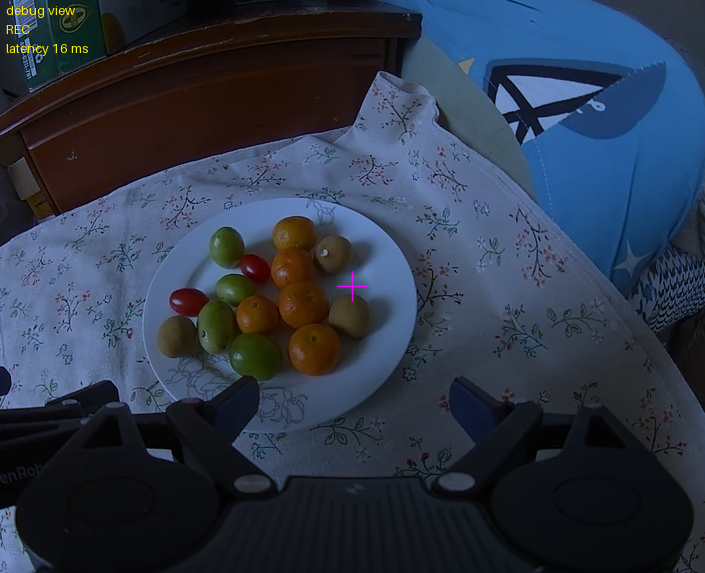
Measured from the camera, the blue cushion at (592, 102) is 14 centimeters away.
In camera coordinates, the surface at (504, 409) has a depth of 9 centimeters.
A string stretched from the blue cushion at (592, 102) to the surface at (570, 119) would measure 2 centimeters.
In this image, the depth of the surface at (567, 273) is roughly 19 centimeters.
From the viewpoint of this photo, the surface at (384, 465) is 18 centimeters away.
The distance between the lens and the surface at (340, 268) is 26 centimeters.
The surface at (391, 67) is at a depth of 33 centimeters.
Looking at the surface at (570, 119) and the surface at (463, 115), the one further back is the surface at (463, 115).
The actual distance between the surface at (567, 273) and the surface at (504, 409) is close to 14 centimeters.
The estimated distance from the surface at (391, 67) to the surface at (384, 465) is 38 centimeters.
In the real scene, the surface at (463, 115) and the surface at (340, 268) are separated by 17 centimeters, point to point.
